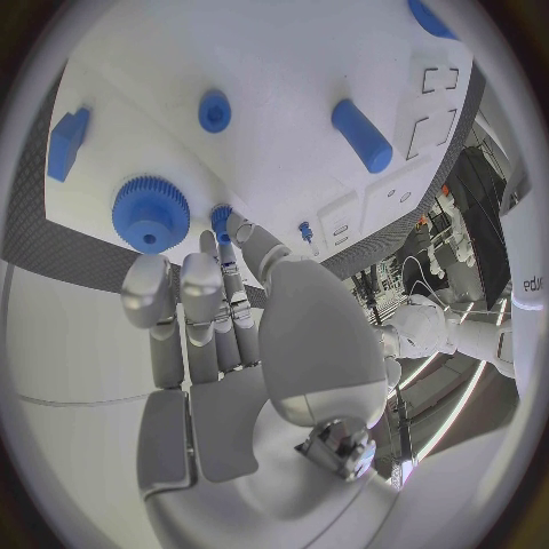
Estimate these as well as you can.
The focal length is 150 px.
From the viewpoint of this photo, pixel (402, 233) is 14.9 inches away.
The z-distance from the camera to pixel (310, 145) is 3.5 inches.
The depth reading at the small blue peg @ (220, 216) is 4.7 inches.
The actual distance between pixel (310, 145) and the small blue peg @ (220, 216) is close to 3.2 inches.
